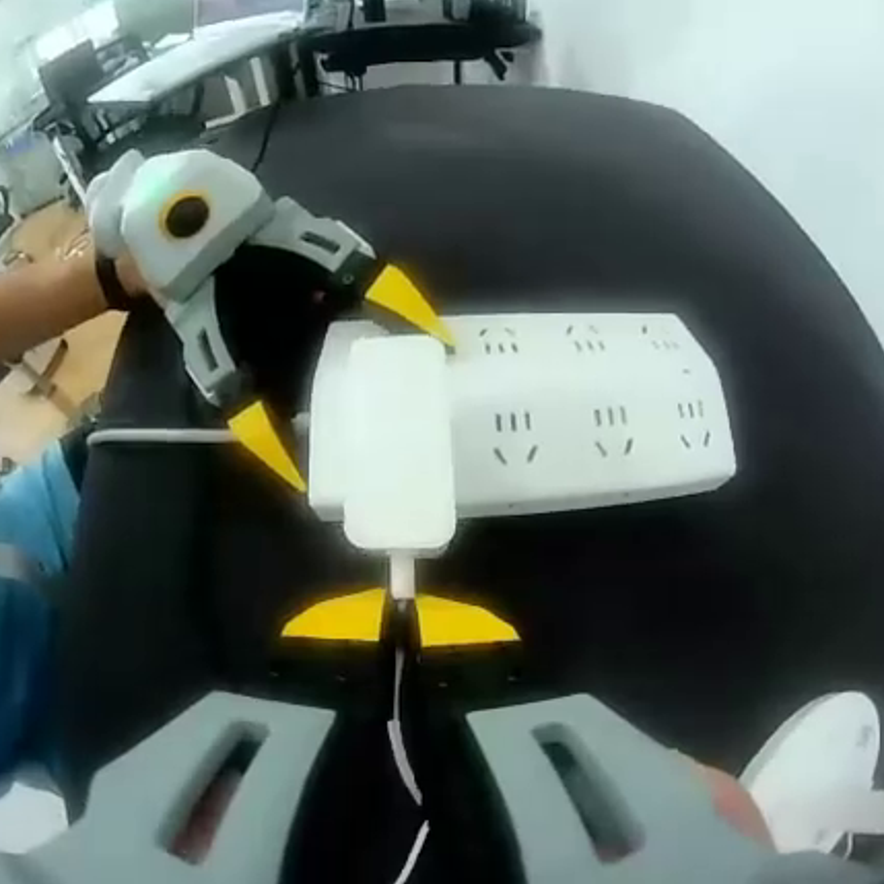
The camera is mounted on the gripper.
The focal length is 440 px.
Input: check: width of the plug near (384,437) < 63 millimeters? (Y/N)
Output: Y
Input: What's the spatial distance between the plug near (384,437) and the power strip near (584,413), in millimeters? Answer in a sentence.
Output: The power strip near (584,413) lies at a distance from the plug near (384,437) of about 108 millimeters.
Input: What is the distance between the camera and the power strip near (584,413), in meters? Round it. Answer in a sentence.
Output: Seen from the camera, the power strip near (584,413) lies at a depth of 0.18 meters.
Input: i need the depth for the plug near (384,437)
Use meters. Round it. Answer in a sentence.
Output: Measured from the camera, the plug near (384,437) is 0.11 meters away.
